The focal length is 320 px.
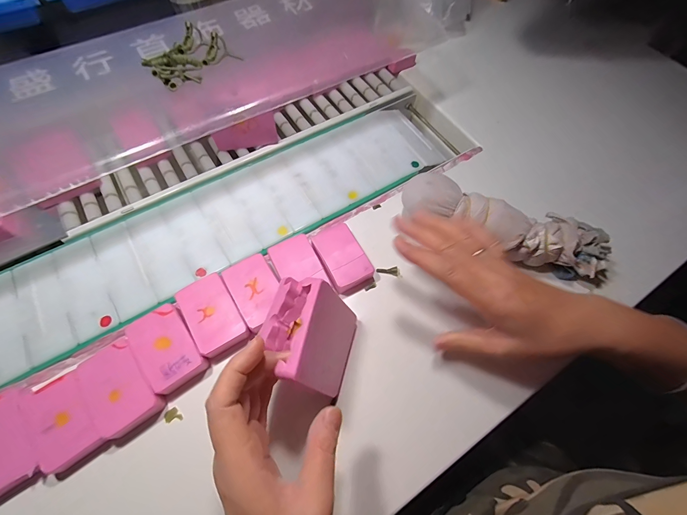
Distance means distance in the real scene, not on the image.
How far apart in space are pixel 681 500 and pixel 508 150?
765mm

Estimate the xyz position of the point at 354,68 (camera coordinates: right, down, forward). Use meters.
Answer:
(0.016, -0.292, 0.486)

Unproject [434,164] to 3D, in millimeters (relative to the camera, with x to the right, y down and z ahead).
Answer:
(122, -124, 419)

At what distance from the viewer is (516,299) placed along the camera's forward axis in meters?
0.235

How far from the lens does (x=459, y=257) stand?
258 millimetres

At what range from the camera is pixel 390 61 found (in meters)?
0.490

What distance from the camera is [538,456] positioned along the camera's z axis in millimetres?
358

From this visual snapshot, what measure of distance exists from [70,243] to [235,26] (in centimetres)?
30.0

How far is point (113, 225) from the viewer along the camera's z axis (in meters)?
0.351

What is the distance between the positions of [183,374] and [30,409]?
120mm

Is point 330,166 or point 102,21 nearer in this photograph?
point 330,166

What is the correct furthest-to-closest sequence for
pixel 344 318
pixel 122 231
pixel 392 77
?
pixel 392 77 → pixel 122 231 → pixel 344 318

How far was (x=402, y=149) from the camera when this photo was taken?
416mm

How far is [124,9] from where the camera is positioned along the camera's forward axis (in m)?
0.533

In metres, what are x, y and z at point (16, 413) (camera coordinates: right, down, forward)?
(-0.268, 0.127, 0.258)

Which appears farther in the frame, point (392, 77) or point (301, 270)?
point (392, 77)

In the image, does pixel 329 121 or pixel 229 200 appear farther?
pixel 329 121

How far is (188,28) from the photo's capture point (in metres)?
0.330

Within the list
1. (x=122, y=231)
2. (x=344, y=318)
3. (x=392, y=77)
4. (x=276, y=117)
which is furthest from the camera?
(x=392, y=77)

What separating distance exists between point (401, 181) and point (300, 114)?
18.0 cm

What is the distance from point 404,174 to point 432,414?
0.272m

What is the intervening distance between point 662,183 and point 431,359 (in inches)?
24.28

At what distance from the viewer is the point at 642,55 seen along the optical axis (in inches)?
24.16
